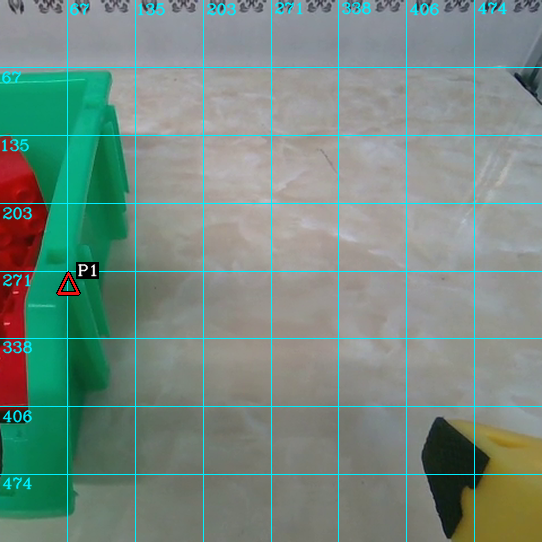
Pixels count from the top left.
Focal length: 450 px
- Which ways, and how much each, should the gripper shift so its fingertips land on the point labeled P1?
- left 0.040m, up 0.017m, forward 0.042m
